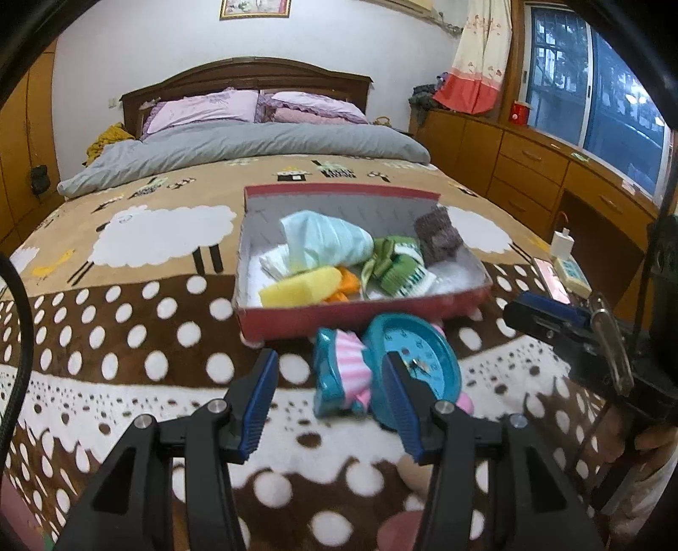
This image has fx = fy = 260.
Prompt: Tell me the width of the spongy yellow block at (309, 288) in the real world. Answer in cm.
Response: Roughly 3 centimetres

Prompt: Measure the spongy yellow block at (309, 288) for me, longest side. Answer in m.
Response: Roughly 0.08 metres

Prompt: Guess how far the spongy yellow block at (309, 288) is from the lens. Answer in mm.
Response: Roughly 213 millimetres

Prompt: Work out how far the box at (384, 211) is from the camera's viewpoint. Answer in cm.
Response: Roughly 35 centimetres

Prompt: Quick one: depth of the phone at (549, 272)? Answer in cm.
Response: Roughly 40 centimetres

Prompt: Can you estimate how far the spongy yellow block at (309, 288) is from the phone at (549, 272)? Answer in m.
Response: Roughly 0.52 metres

